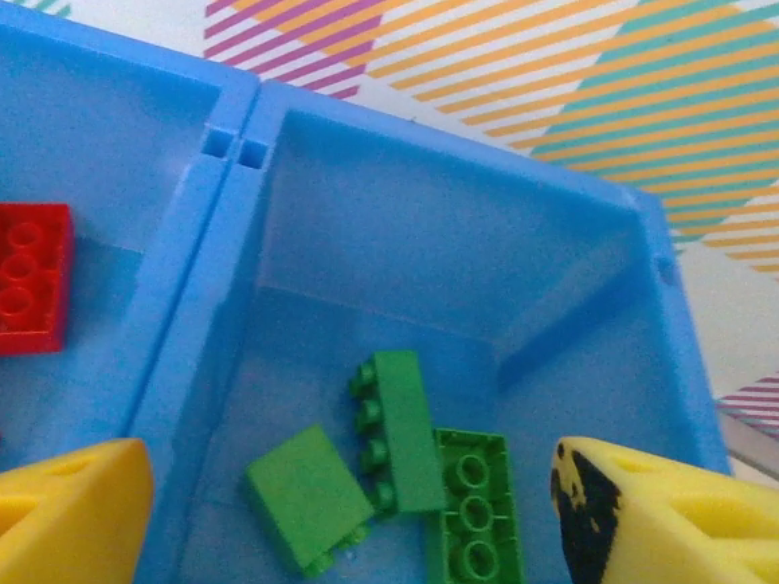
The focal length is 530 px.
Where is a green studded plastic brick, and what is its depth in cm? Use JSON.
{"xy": [309, 500], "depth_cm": 18.6}
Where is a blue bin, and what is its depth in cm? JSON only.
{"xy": [368, 231], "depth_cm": 22.0}
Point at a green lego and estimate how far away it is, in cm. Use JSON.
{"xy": [473, 537], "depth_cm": 20.0}
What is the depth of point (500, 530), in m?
0.207
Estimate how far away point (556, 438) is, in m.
0.208
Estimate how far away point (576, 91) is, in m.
0.219
